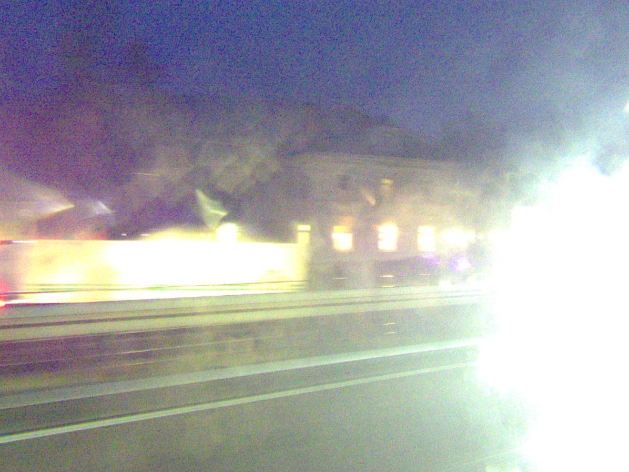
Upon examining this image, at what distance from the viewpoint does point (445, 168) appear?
47343 mm

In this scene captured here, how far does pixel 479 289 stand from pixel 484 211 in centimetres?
4735

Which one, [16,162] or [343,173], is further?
[343,173]

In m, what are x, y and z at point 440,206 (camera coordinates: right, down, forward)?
(11.39, -2.55, 47.13)

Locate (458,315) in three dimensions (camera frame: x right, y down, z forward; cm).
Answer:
(234, 123, 850)

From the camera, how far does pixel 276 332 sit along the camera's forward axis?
26.4m

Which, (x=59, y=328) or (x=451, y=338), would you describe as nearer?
(x=451, y=338)

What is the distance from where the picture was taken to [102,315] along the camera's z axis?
509 cm

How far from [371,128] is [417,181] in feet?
20.1

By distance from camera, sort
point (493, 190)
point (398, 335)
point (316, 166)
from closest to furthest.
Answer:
point (398, 335) → point (316, 166) → point (493, 190)

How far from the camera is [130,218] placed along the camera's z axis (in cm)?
2501

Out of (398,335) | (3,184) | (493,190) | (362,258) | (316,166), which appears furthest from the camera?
(493,190)

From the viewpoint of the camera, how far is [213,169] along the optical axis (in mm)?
25745

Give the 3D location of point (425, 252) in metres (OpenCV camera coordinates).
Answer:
(9.94, 1.45, 46.65)

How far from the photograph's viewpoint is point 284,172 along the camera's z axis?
150 feet

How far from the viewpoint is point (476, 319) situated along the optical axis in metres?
8.92

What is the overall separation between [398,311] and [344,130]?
3864cm

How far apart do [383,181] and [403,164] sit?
2.33m

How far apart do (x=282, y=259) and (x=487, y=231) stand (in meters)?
32.6

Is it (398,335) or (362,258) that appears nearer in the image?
(398,335)

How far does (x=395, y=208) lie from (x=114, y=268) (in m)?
26.2

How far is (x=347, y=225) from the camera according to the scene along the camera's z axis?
39.8 metres

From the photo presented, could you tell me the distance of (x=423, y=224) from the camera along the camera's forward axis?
4686 centimetres
